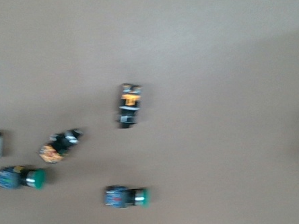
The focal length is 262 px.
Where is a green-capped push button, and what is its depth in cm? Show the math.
Location: (126, 198)
Opposite edges: (104, 196), (149, 196)
Size in pixels = 149 - 104 = 45 px
Physical size ~ 8.5 cm
Distance from the camera = focal length * physical size / size in pixels = 262 * 8.5 / 45 = 49.5 cm
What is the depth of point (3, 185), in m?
0.471
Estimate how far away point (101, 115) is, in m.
0.468
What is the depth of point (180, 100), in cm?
46.7
